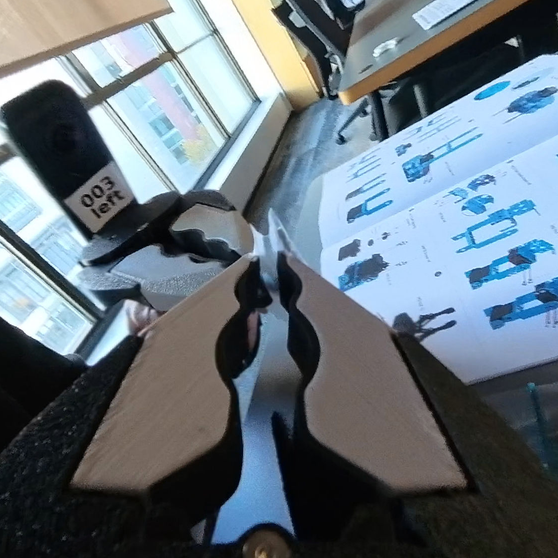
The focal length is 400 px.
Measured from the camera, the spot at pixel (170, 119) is 3227 millimeters away.
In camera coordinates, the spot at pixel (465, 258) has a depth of 298 millimeters.
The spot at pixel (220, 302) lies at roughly 105 millimeters from the camera.
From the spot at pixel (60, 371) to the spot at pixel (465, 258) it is 413 millimeters.
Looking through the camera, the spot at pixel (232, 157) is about 3398 millimeters away.
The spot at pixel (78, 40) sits 2231 millimeters from the camera.
